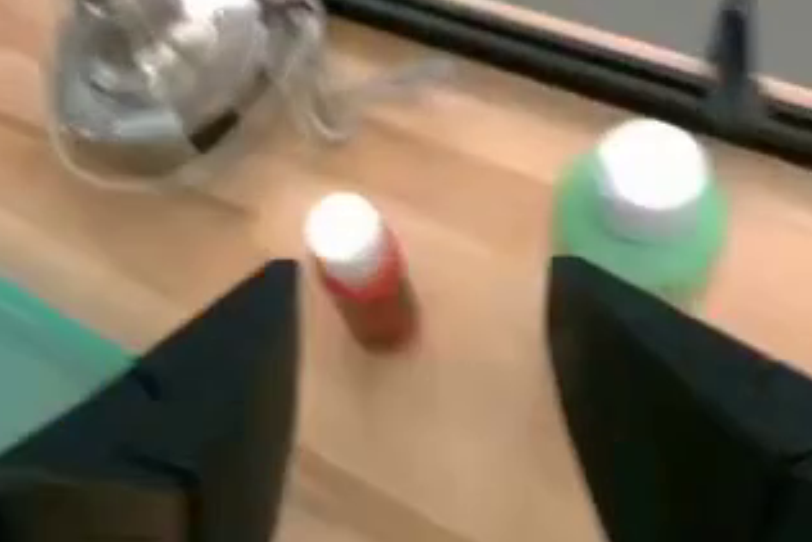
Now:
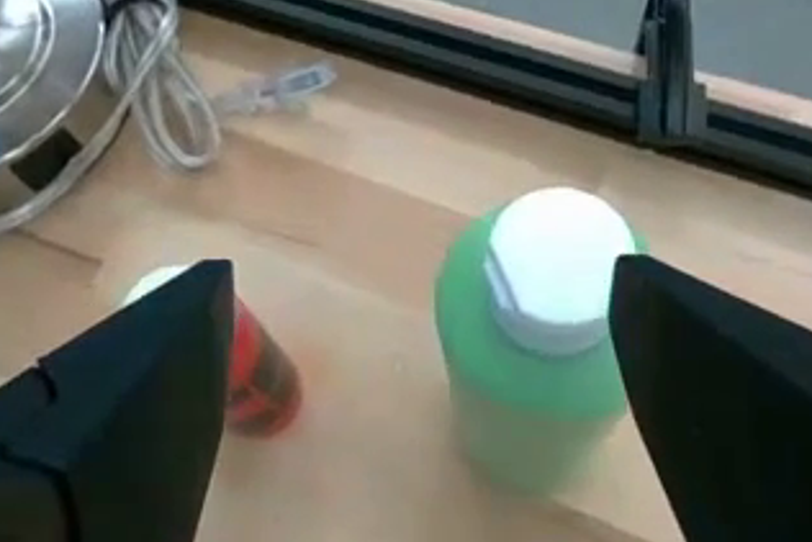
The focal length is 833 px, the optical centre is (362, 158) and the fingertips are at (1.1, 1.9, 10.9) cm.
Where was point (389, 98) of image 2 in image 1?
[497, 91]
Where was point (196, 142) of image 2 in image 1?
[336, 121]
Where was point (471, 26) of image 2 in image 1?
[569, 35]
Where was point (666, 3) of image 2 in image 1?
[736, 18]
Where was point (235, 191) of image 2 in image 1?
[367, 162]
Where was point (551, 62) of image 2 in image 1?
[636, 65]
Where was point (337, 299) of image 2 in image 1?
[452, 249]
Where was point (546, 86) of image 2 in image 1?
[631, 84]
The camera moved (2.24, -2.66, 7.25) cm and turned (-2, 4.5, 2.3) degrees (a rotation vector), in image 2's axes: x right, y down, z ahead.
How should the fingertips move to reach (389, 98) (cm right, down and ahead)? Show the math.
Match in image 1: (497, 91)
Lens distortion: small
With the camera's turn undone = (497, 91) rotated by (2, -4.5, -2.3) degrees = (428, 58)
Disparity in y = 58 − 98 = -40 px
Pixels from centre = 58 − 158 = -100 px
Depth = (focal length × move down − pixels from centre × move ahead) ÷ disparity = (833 × (-2.66) − (-100) × 7.25) ÷ (-40) = (-2215.78 − (-725)) ÷ (-40) = -1490.78 ÷ (-40) = 37.3 cm
Right of the camera = (x − centre x) × depth ÷ focal length = (389 − 362) × 37.3 ÷ 833 = 1.2 cm
Down from the camera = (y − centre y) × depth ÷ focal length = (98 − 158) × 37.3 ÷ 833 = -2.7 cm
From the fingertips = (right, down, depth) − fingertips = (1.2, -2.7, 37.3) − (1.1, 1.9, 10.9) = (0.1, -4.6, 26.4) cm
Is that point where the fingertips would close? no
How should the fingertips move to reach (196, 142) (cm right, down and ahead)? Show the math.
Match in image 1: (336, 121)
Lens distortion: small
With the camera's turn undone = (336, 121) rotated by (2, -4.5, -2.3) degrees = (268, 94)
Disparity in x = 268 − 196 = 72 px
Pixels from centre = 268 − 362 = -94 px
Depth = (focal length × move right − pixels from centre × move ahead) ÷ disparity = (833 × 2.24 − (-94) × 7.25) ÷ 72 = (1865.92 − (-681.5)) ÷ 72 = 2547.42 ÷ 72 = 35.4 cm
Right of the camera = (x − centre x) × depth ÷ focal length = (196 − 362) × 35.4 ÷ 833 = -7.1 cm
Down from the camera = (y − centre y) × depth ÷ focal length = (142 − 158) × 35.4 ÷ 833 = -0.7 cm
From the fingertips = (right, down, depth) − fingertips = (-7.1, -0.7, 35.4) − (1.1, 1.9, 10.9) = (-8.2, -2.6, 24.5) cm
Is that point where the fingertips would close? no
